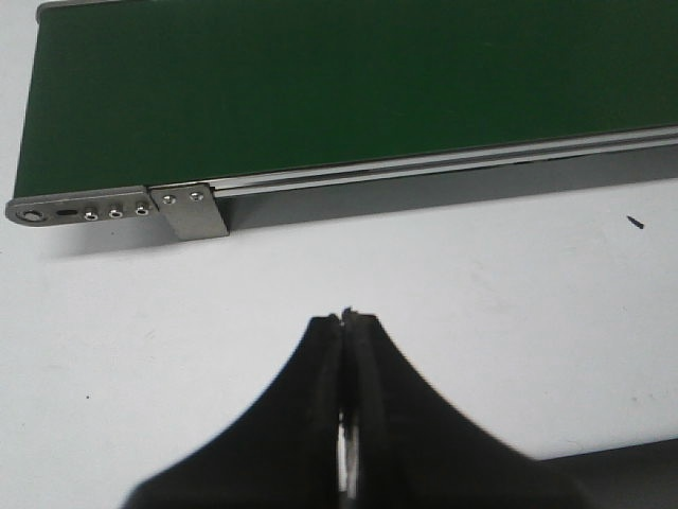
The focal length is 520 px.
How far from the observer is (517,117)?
32.9 cm

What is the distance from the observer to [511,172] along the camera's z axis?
396 mm

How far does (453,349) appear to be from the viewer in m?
0.337

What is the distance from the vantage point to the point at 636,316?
0.348 metres

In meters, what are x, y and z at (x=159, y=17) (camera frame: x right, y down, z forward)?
(-0.124, -0.148, 0.363)

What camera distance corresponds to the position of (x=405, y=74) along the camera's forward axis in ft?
1.128

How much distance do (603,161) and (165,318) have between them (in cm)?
33.8

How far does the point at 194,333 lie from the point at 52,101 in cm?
17.2

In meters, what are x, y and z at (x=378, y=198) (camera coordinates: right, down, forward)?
(0.029, -0.026, 0.385)

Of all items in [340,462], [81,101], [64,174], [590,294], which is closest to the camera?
[340,462]

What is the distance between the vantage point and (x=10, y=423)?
0.314 m

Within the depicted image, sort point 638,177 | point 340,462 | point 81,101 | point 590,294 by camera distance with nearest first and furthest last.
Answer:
1. point 340,462
2. point 81,101
3. point 590,294
4. point 638,177

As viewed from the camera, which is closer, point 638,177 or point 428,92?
point 428,92

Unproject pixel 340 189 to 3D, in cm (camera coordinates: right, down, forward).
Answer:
(0.1, -3.3, 38.8)

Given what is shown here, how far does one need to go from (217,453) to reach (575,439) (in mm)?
312

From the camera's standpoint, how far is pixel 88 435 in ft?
1.024

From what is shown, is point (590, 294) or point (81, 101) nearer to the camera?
point (81, 101)

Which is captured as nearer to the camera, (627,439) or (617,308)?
(627,439)

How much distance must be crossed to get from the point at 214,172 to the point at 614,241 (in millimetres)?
279

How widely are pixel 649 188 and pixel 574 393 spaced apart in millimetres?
170

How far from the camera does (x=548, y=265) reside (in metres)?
0.363

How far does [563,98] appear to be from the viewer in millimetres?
336

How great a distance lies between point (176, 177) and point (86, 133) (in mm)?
67
